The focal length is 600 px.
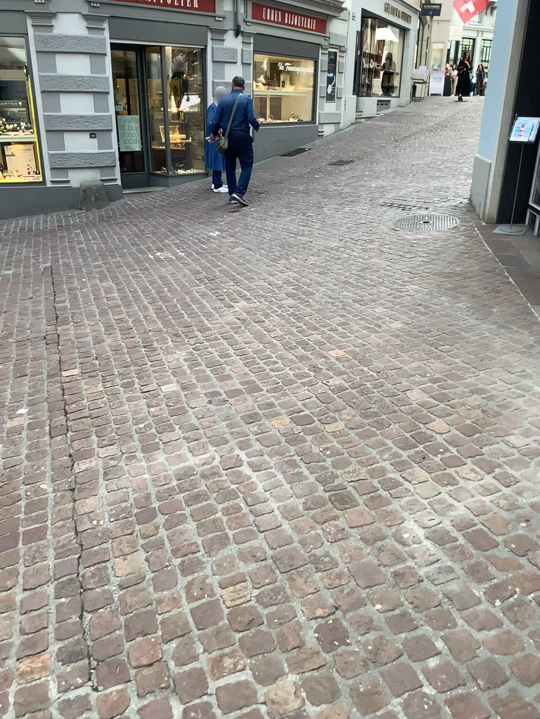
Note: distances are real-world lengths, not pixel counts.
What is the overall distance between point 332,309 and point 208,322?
3.01 ft

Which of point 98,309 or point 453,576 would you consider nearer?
point 453,576

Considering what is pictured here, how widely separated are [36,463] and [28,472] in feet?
0.23

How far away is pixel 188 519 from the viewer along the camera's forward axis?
7.48 feet

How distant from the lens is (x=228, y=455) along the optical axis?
2.69 meters

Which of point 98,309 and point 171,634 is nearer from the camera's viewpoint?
point 171,634

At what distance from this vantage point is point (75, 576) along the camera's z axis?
2.06 m

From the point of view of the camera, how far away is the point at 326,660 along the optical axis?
1662 mm

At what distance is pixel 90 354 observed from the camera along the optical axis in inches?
157

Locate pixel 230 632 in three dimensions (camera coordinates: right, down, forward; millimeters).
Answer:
(-114, 834, 1775)

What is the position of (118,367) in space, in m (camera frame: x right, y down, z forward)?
(-0.94, 0.10, 3.73)

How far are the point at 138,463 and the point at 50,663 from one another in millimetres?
1026

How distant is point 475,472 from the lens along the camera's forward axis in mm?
2432

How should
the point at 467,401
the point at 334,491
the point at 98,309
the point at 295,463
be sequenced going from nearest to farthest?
the point at 334,491, the point at 295,463, the point at 467,401, the point at 98,309

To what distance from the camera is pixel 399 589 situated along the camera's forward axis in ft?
6.15

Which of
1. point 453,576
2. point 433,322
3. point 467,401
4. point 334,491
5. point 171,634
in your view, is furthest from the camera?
point 433,322

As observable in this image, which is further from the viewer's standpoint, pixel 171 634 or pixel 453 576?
pixel 453 576

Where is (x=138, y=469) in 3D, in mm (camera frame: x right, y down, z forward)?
(-579, 520, 2641)

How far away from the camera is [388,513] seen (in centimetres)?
222

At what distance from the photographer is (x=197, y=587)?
6.41 ft

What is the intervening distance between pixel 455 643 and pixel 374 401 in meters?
1.49

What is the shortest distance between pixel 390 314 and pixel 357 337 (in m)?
0.48

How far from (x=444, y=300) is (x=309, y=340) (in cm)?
121
